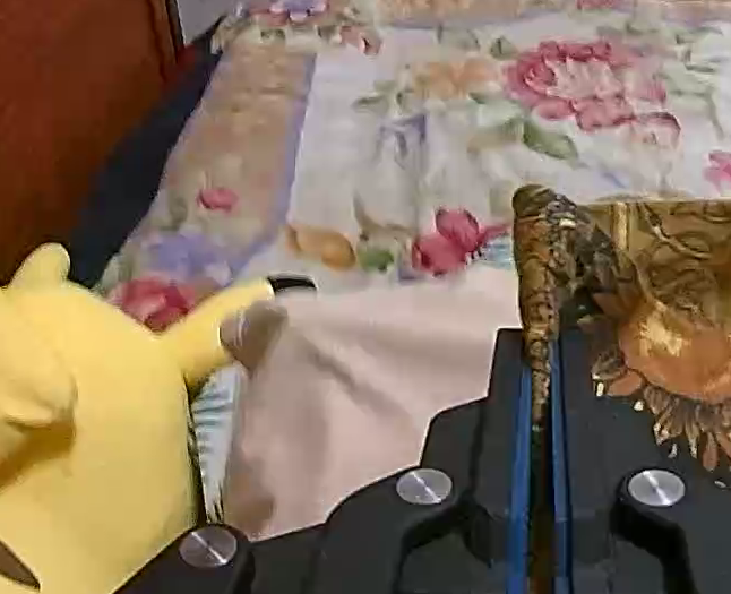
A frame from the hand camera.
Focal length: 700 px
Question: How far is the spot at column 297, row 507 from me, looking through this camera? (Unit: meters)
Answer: 0.21 meters

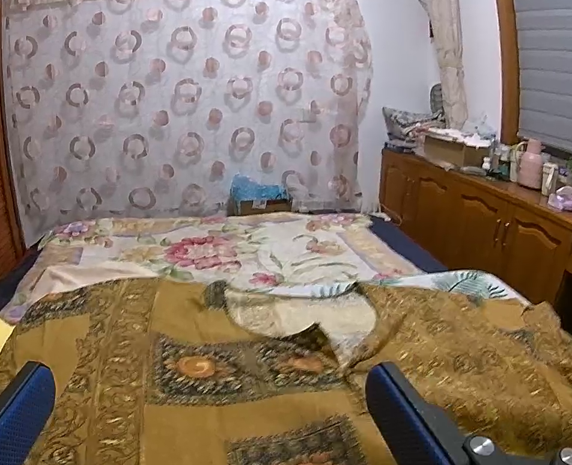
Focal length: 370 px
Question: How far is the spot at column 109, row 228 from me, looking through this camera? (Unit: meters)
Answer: 1.30 meters

